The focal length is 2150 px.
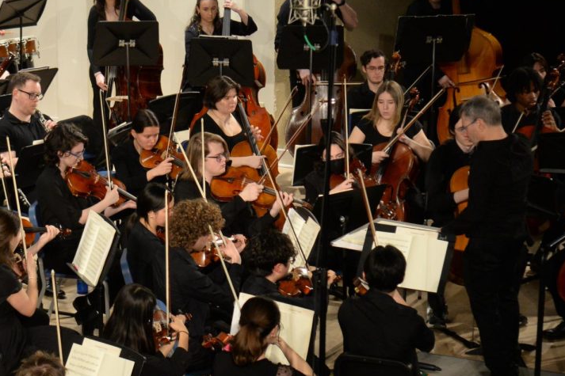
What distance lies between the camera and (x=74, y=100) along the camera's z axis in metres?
20.8

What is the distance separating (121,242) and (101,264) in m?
1.80

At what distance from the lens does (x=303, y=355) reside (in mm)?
8108

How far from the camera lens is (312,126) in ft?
50.3

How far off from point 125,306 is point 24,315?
0.82m

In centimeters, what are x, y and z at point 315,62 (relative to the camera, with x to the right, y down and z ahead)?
(23, -88, 1523)

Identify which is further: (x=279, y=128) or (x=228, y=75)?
(x=279, y=128)

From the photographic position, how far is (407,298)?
1298 cm

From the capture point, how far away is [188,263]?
941 centimetres

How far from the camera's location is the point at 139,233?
9822mm

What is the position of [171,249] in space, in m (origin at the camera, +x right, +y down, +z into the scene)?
(-0.49, 0.27, 9.51)

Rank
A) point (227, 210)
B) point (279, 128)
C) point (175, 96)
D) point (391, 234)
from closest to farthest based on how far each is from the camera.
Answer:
point (391, 234) → point (227, 210) → point (175, 96) → point (279, 128)

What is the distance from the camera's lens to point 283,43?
14827 mm

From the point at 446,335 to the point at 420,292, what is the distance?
1.23 metres

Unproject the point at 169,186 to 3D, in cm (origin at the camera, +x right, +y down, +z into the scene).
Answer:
(-68, -1, 1298)

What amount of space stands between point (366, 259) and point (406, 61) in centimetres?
616

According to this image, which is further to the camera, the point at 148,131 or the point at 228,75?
the point at 228,75

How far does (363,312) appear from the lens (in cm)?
830

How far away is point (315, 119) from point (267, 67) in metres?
4.28

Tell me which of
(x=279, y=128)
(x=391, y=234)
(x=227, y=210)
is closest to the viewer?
(x=391, y=234)

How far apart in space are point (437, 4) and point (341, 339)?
527 centimetres

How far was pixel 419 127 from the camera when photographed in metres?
12.7
